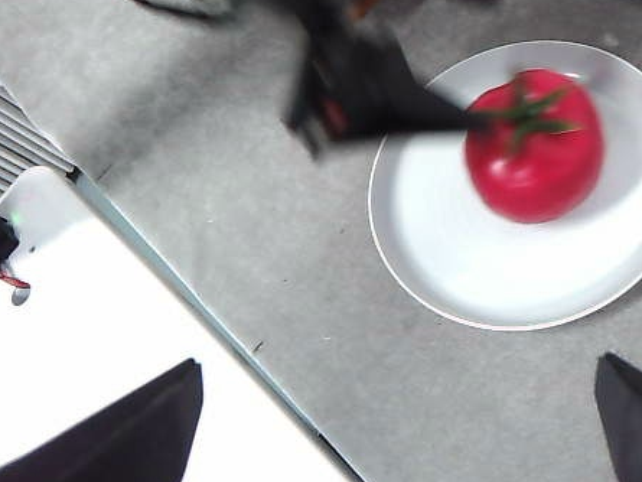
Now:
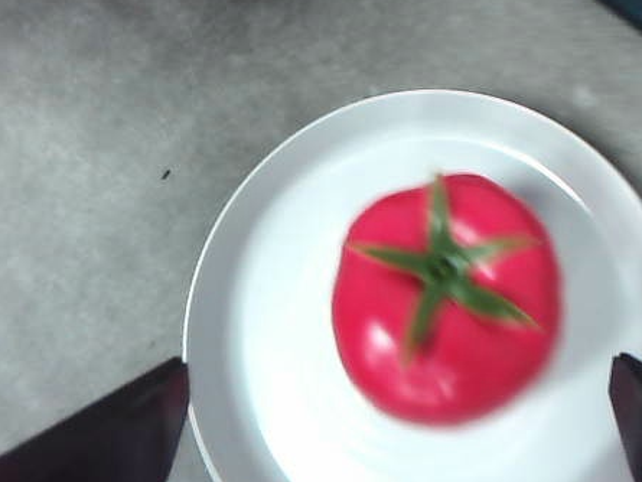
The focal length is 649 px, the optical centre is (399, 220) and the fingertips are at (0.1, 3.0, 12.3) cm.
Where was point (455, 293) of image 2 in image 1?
[535, 125]
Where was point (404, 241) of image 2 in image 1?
[502, 104]
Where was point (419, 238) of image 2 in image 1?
[510, 102]
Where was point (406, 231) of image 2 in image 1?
[502, 100]
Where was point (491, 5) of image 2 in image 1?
out of view
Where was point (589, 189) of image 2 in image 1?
[617, 84]
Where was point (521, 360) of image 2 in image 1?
[579, 161]
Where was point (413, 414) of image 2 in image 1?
[520, 210]
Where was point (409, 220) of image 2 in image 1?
[504, 94]
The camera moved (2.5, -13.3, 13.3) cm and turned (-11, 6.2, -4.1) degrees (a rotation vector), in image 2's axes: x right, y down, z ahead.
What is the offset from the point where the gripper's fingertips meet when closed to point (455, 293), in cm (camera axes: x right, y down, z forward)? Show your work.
In image 1: (535, 125)
Lens distortion: small
Without the rotation = (535, 125) rotated by (11, -6.2, 4.1) degrees = (479, 3)
Disparity in y = 3 − 293 = -290 px
Pixels from centre = 3 − 220 = -217 px
Depth = (focal length × move down − pixels from centre × move ahead) / disparity = (649 × (-13.3) − (-217) × 13.3) / (-290) = (-8631.7 − (-2886.1)) / (-290) = -5745.6 / (-290) = 19.8 cm
Right of the camera = (x − centre x) × depth / focal length = (455 − 399) × 19.8 / 649 = 1.7 cm
Down from the camera = (y − centre y) × depth / focal length = (293 − 220) × 19.8 / 649 = 2.2 cm
From the fingertips = (right, down, depth) − fingertips = (1.7, 2.2, 19.8) − (0.1, 3.0, 12.3) = (1.6, -0.8, 7.5) cm
Would closing now pinch that exact spot? no
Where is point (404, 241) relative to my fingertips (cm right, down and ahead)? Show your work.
In image 1: (502, 104)
Lens distortion: small
Without the rotation = (502, 104) rotated by (11, -6.2, 4.1) degrees = (447, -23)
Disparity in y = -23 − 241 = -264 px
Pixels from centre = -23 − 220 = -243 px
Depth = (focal length × move down − pixels from centre × move ahead) / disparity = (649 × (-13.3) − (-243) × 13.3) / (-264) = (-8631.7 − (-3231.9)) / (-264) = -5399.8 / (-264) = 20.5 cm
Right of the camera = (x − centre x) × depth / focal length = (404 − 399) × 20.5 / 649 = 0.2 cm
Down from the camera = (y − centre y) × depth / focal length = (241 − 220) × 20.5 / 649 = 0.7 cm
From the fingertips = (right, down, depth) − fingertips = (0.2, 0.7, 20.5) − (0.1, 3.0, 12.3) = (0.1, -2.3, 8.2) cm
Would closing now pinch that exact spot? no
